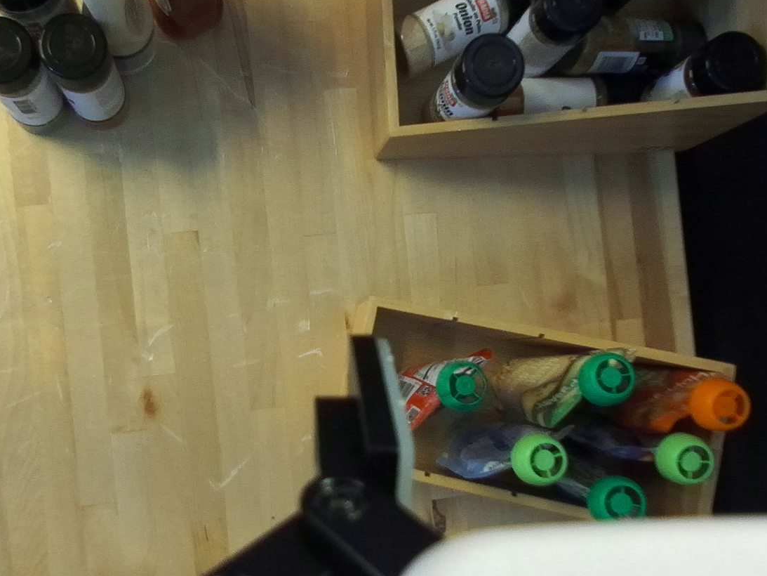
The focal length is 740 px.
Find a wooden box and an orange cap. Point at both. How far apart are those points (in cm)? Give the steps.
Wooden box: at (668, 124), depth: about 54.7 cm
Orange cap: at (719, 401), depth: about 45.0 cm
Gap across the image: about 19.9 cm
Depth gap = 54.7 - 45.0 = 9.7 cm
Total distance = sqrt(gap across the image^2 + depth gap^2) = sqrt(19.9^2 + 9.7^2) = 22.1 cm
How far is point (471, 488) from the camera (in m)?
0.561
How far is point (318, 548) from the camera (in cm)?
11.1
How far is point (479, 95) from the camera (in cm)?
50.5
